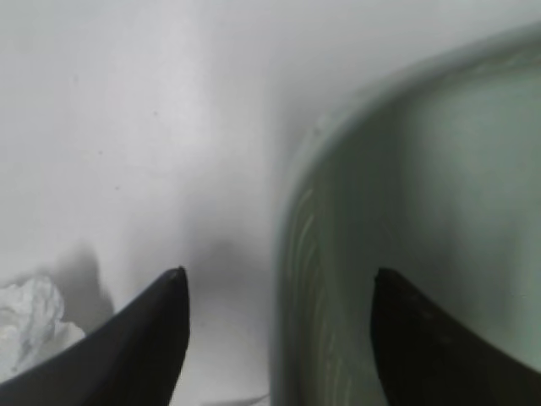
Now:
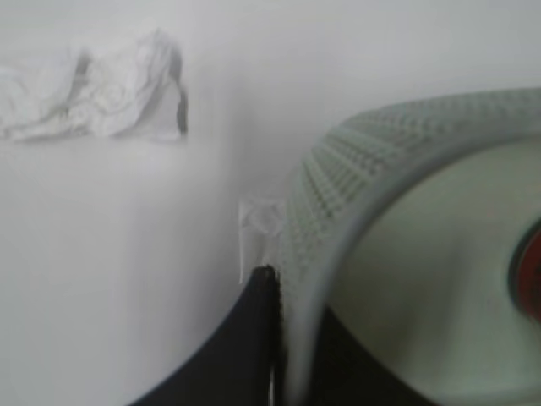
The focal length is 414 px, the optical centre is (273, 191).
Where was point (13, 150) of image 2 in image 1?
out of view
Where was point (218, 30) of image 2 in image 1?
[133, 229]
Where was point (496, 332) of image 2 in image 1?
out of view
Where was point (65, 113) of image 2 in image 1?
out of view
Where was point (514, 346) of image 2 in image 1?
out of view
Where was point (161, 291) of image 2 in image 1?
out of view
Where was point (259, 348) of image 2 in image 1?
on the gripper
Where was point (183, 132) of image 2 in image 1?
hidden
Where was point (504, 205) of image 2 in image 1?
out of view
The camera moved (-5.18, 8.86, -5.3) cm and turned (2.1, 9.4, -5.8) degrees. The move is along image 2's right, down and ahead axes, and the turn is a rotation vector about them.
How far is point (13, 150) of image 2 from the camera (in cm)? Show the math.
In image 1: out of view, so can't triangulate
Depth by eye ≈ 19.2 cm
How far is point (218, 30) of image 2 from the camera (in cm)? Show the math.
In image 1: (133, 229)
Lens distortion: small
With the camera's turn undone = (133, 229) rotated by (-2.1, -9.4, 5.8) degrees = (47, 229)
Shift in y = 229 − 30 = 199 px
Pixels from centre = 229 − 191 = 38 px
Depth = (focal length × move down − pixels from centre × move ahead) ÷ shift = (414 × 8.86 − 38 × (-5.3)) ÷ 199 = (3668.04 − (-201.4)) ÷ 199 = 3869.44 ÷ 199 = 19.4 cm
